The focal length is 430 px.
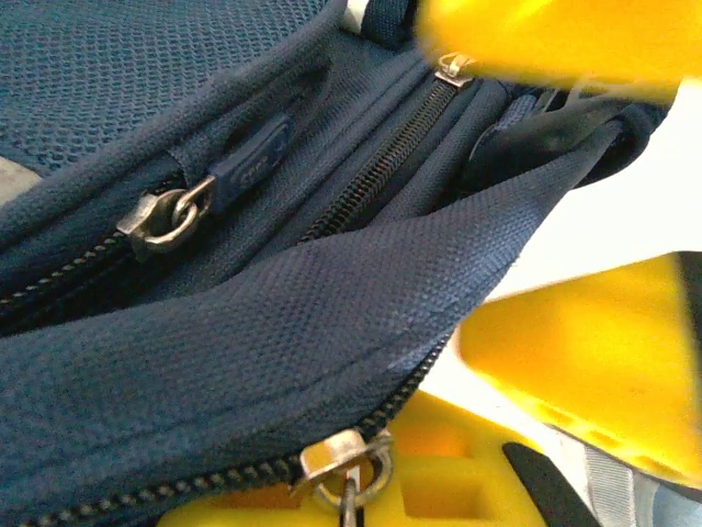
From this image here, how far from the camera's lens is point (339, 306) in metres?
0.070

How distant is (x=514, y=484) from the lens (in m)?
0.055

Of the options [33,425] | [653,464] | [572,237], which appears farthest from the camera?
[572,237]

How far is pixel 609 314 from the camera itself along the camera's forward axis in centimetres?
11.2

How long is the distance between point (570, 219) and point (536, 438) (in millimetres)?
139

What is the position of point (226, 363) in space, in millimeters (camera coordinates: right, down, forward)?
(-18, 15, 62)

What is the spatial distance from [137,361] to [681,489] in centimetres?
12.2

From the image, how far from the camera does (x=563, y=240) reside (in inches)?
10.42

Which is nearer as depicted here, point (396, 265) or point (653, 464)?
point (396, 265)

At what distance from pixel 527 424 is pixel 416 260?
0.589ft

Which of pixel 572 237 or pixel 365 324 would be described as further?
pixel 572 237

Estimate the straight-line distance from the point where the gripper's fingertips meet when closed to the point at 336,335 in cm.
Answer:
3.4

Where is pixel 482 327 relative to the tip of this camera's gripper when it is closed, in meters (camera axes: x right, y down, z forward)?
(0.036, -0.011, 0.023)

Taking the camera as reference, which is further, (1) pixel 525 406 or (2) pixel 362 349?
(1) pixel 525 406

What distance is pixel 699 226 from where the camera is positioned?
309mm

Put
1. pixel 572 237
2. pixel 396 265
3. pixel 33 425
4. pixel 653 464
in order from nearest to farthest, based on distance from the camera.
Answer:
pixel 33 425 < pixel 396 265 < pixel 653 464 < pixel 572 237

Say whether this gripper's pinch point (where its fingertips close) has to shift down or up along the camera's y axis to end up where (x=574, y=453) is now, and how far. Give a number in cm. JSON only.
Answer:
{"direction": "down", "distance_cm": 6.8}

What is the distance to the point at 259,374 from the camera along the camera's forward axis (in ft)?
0.202

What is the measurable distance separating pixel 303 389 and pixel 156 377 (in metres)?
0.020

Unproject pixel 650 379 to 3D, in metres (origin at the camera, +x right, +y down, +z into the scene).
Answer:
(0.073, 0.028, 0.102)

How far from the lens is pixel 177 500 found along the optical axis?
0.169 ft

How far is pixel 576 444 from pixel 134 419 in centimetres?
23.0

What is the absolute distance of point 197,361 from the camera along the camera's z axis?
62mm

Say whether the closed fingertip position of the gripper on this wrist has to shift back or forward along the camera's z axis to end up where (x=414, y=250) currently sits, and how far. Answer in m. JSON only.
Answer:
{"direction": "back", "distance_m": 0.019}

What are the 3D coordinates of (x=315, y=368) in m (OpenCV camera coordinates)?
(-0.005, 0.016, 0.063)

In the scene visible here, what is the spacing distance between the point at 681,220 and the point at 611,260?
3.35 inches

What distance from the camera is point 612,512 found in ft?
0.648
